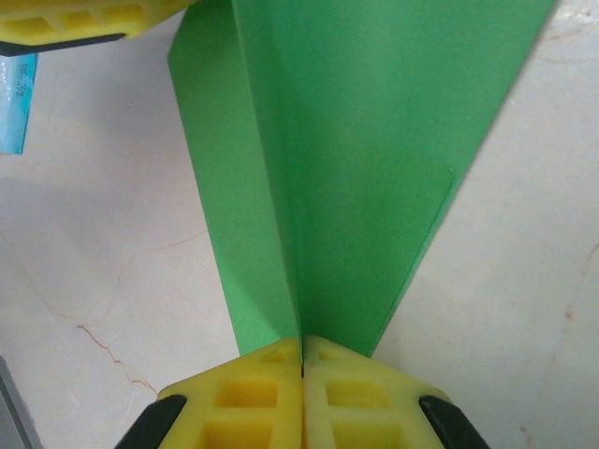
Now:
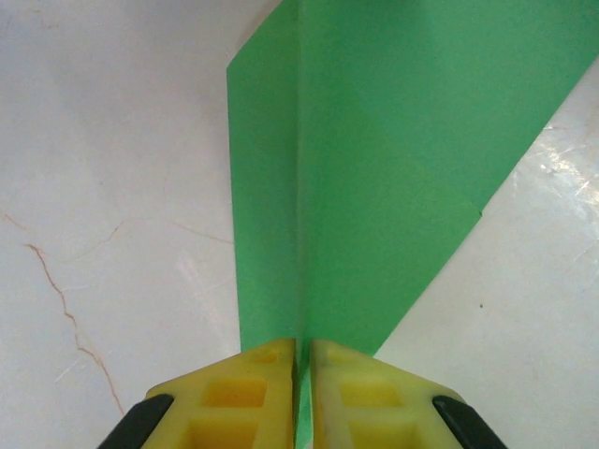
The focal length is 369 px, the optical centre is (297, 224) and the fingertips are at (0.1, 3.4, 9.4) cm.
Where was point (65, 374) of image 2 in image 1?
[131, 405]
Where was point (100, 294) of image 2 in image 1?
[128, 333]
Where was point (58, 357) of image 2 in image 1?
[123, 396]
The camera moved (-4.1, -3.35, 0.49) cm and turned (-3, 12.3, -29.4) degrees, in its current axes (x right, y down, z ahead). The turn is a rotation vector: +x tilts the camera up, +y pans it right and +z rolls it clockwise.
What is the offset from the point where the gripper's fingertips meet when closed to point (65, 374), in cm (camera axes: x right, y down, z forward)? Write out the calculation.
Match in image 1: (131, 405)
Lens distortion: small
Corrected for the turn = (131, 405) rotated by (3, -12.3, 29.4) degrees = (-46, 269)
Disparity in x = -46 - 65 = -111 px
Pixels from centre = -46 - 297 = -343 px
Depth = (focal length * move right - pixels from centre * move ahead) / disparity = (369 * (-4.1) - (-343) * 0.49) / (-111) = (-1512.9 - (-168.07)) / (-111) = -1344.83 / (-111) = 12.1 cm
Right of the camera = (x - centre x) * depth / focal length = (65 - 297) * 12.1 / 369 = -7.6 cm
Down from the camera = (y - centre y) * depth / focal length = (374 - 224) * 12.1 / 369 = 4.9 cm
From the fingertips = (right, down, depth) - fingertips = (-7.6, 4.9, 12.1) - (0.1, 3.4, 9.4) = (-7.7, 1.5, 2.7) cm
Between the fingers? no
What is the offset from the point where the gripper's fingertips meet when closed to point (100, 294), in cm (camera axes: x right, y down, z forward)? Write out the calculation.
Match in image 1: (128, 333)
Lens distortion: small
Corrected for the turn = (128, 333) rotated by (3, -12.3, 29.4) degrees = (-8, 196)
Disparity in x = -8 - 100 = -108 px
Pixels from centre = -8 - 297 = -305 px
Depth = (focal length * move right - pixels from centre * move ahead) / disparity = (369 * (-4.1) - (-305) * 0.49) / (-108) = (-1512.9 - (-149.45)) / (-108) = -1363.45 / (-108) = 12.6 cm
Right of the camera = (x - centre x) * depth / focal length = (100 - 297) * 12.6 / 369 = -6.7 cm
Down from the camera = (y - centre y) * depth / focal length = (294 - 224) * 12.6 / 369 = 2.4 cm
From the fingertips = (right, down, depth) - fingertips = (-6.7, 2.4, 12.6) - (0.1, 3.4, 9.4) = (-6.8, -1.0, 3.2) cm
Between the fingers? no
